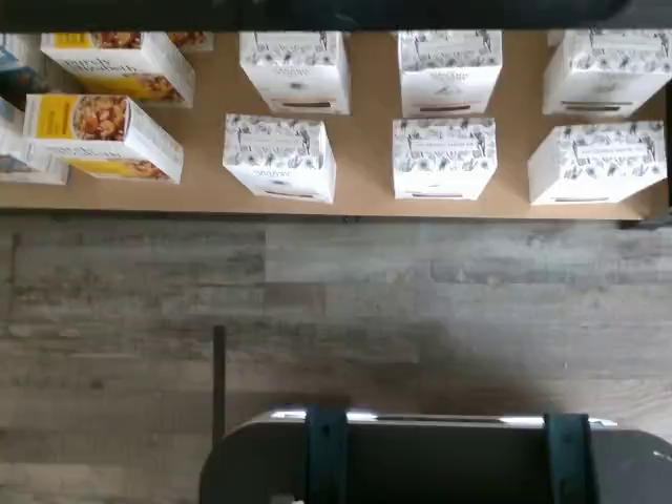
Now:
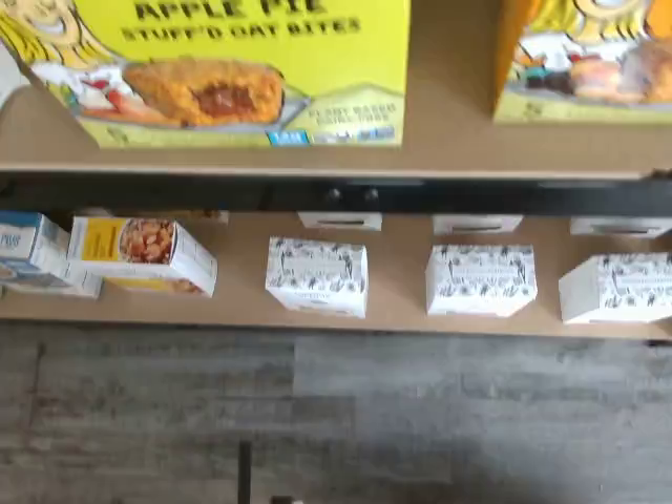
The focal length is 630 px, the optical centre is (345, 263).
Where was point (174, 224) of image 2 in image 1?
[127, 100]
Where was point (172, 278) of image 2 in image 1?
[132, 159]
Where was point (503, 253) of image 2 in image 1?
[463, 125]
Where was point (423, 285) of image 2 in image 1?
[389, 167]
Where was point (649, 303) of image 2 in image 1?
[609, 174]
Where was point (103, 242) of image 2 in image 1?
[57, 118]
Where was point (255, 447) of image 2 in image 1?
[229, 331]
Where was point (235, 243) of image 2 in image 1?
[201, 128]
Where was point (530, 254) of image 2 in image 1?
[491, 126]
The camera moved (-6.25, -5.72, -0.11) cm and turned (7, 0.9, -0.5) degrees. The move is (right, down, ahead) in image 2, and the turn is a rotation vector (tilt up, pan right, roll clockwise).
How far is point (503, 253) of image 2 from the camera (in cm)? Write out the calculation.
In image 1: (463, 125)
Lens distortion: small
Without the rotation = (463, 125) rotated by (-7, -0.9, 0.5) degrees = (452, 205)
Parallax in x = 452 − 503 = -51 px
Pixels from centre = 452 − 345 = 107 px
Depth = (focal length × move right − pixels from centre × move ahead) / parallax = (630 × (-6.25) − 107 × (-0.11)) / (-51) = (-3937.5 − (-11.77)) / (-51) = -3925.73 / (-51) = 77.0 cm
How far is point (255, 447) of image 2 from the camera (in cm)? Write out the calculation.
In image 1: (229, 331)
Lens distortion: small
Without the rotation = (229, 331) rotated by (-7, -0.9, 0.5) degrees = (215, 410)
Parallax in x = 215 − 255 = -40 px
Pixels from centre = 215 − 345 = -130 px
Depth = (focal length × move right − pixels from centre × move ahead) / parallax = (630 × (-6.25) − (-130) × (-0.11)) / (-40) = (-3937.5 − 14.3) / (-40) = -3951.8 / (-40) = 98.8 cm
